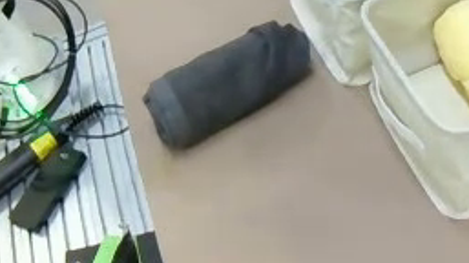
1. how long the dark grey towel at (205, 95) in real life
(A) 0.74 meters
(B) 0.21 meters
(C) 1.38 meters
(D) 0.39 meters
(B) 0.21 meters
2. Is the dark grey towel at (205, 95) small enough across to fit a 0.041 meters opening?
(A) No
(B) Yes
(A) No
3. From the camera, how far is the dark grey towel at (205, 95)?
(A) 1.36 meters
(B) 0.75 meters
(B) 0.75 meters
